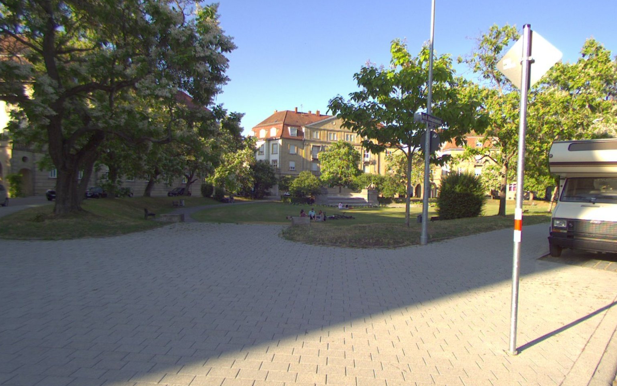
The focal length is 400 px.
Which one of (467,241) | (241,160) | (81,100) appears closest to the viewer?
(467,241)

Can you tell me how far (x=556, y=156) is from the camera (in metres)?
9.62

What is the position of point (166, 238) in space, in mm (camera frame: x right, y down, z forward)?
(-3579, 1093, 10046)

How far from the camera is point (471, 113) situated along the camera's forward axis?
1158 centimetres

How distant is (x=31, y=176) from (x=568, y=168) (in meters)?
57.5

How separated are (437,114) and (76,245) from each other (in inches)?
385

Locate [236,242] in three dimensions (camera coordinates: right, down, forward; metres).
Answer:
(-1.76, 1.15, 9.72)

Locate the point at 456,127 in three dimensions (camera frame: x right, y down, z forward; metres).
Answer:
(5.12, -2.17, 13.82)

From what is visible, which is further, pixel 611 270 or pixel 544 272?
pixel 611 270

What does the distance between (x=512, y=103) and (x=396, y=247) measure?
13.3m

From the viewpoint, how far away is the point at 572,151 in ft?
31.0

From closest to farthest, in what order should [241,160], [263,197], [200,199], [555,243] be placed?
1. [555,243]
2. [200,199]
3. [241,160]
4. [263,197]

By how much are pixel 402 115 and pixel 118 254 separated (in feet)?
27.6

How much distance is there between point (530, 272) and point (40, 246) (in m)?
10.0

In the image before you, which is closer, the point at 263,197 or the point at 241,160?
the point at 241,160

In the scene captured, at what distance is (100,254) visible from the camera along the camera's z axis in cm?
783

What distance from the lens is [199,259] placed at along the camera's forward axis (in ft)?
24.6

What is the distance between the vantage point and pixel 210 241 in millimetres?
9675

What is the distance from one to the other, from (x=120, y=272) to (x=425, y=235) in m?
7.44

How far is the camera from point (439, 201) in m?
23.7

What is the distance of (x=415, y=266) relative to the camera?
756 centimetres

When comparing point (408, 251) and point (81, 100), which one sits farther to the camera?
point (81, 100)

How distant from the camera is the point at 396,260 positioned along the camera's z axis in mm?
7992
